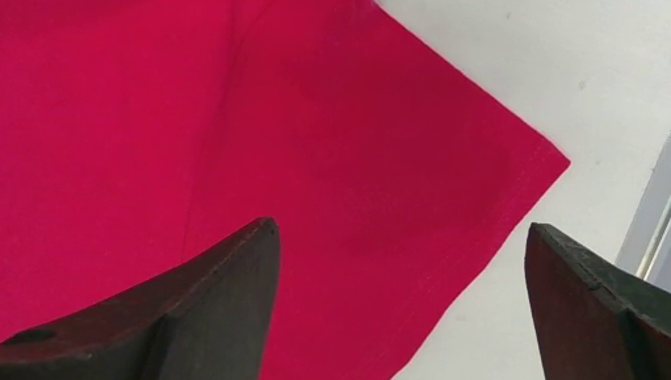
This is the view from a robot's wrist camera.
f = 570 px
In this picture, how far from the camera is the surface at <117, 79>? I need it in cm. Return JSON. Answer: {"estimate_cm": 22.9}
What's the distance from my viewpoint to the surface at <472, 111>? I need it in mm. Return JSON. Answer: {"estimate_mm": 262}
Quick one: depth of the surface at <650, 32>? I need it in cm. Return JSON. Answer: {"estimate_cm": 26.5}
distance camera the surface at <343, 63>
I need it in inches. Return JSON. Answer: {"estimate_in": 9.6}
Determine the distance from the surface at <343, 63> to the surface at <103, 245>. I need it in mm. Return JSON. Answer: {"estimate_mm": 126}
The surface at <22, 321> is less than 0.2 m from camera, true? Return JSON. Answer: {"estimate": false}
